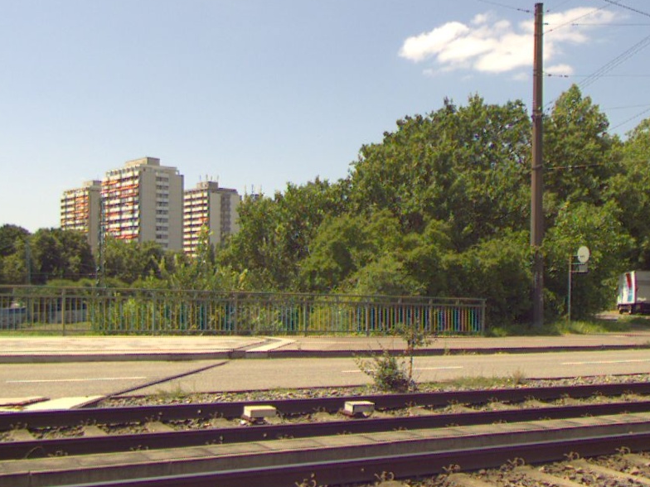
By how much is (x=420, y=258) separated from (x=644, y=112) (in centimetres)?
5411

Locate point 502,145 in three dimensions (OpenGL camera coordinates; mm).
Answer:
(8494, 4532, -39972)

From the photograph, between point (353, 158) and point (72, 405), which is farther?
point (353, 158)

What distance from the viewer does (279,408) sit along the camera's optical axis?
8.72 meters

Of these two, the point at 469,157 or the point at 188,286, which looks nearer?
the point at 188,286

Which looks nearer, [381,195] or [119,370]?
[119,370]

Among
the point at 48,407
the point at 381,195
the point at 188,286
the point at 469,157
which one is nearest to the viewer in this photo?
the point at 48,407

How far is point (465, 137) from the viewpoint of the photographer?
38862 millimetres

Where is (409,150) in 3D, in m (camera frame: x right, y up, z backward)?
(3.16, 3.41, -31.55)

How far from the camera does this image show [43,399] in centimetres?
794

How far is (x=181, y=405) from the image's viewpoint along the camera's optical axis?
847cm

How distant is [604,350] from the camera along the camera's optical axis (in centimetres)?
2013

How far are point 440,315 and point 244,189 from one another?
11.5m

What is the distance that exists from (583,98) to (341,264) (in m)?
23.0

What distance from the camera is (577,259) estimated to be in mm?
31386

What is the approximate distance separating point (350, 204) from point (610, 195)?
55.9ft

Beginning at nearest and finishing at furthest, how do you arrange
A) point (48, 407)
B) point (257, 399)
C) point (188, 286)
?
point (48, 407), point (257, 399), point (188, 286)

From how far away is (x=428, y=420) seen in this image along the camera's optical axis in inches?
289

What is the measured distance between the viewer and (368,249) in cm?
2738

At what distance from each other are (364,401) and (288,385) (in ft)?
4.25

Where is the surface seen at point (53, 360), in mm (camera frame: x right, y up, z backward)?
(-4700, -1944, -13796)

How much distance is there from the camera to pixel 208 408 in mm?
8487

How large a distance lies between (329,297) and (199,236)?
18.6 ft
